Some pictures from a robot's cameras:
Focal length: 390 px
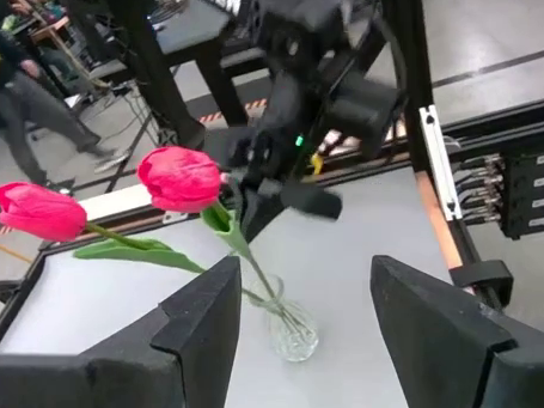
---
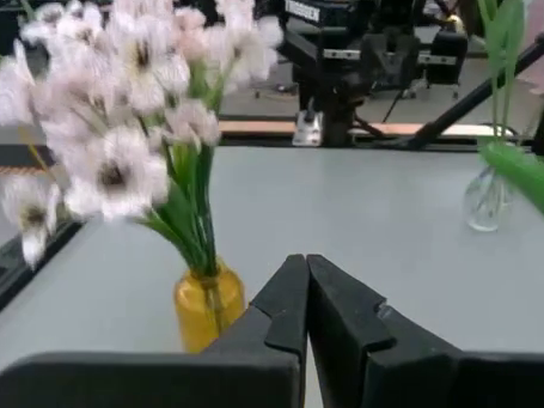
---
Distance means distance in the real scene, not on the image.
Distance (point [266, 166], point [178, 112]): 53.5 cm
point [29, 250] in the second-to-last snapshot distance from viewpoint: 260.8 cm
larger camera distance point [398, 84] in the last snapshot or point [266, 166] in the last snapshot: Point [266, 166] in the last snapshot
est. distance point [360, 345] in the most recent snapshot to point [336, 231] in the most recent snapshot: 47.8 cm
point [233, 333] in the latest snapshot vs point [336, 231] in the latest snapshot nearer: Point [233, 333] in the latest snapshot
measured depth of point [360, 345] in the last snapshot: 6.0 cm
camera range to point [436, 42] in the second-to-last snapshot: 269.1 cm
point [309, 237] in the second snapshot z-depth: 52.1 cm
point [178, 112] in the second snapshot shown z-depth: 17.7 cm
